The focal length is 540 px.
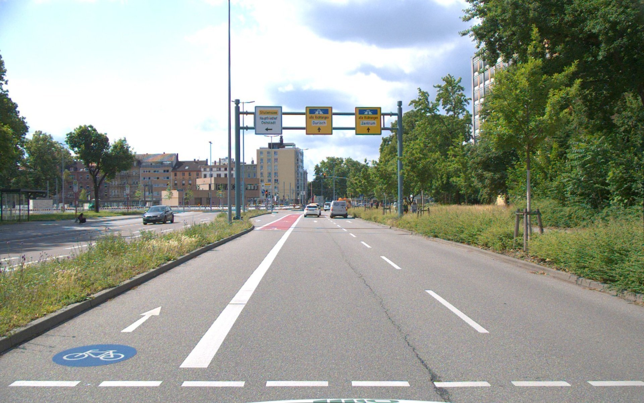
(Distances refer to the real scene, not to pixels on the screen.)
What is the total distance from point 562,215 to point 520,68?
1213 cm

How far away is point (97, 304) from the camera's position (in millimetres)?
7579

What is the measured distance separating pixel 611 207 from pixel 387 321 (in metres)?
18.3

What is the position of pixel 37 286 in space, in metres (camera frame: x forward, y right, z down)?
(7.55, -4.04, 1.17)

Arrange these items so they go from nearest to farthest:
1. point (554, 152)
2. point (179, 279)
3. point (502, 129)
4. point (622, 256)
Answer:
point (622, 256) < point (179, 279) < point (502, 129) < point (554, 152)

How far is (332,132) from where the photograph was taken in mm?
35076

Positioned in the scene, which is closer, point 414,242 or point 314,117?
point 414,242

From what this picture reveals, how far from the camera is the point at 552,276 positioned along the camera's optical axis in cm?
1128

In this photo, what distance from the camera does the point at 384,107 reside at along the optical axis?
35578mm

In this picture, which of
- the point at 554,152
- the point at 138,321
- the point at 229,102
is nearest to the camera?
the point at 138,321

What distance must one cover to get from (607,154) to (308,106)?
17860 millimetres

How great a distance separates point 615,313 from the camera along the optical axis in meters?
7.51

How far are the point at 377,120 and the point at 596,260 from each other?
26864 mm

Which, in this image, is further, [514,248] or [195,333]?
[514,248]

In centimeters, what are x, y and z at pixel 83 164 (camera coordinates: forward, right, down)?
(7036, -3163, -420)

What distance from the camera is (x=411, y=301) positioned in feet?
27.4

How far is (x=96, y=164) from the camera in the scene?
233 ft

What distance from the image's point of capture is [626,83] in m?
23.4

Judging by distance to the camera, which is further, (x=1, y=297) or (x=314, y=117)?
(x=314, y=117)

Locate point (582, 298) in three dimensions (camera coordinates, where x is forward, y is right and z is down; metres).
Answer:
(8.69, 4.09, 1.53)

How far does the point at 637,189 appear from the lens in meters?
19.7

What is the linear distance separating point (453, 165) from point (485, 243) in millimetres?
43050

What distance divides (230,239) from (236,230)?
2.98 meters
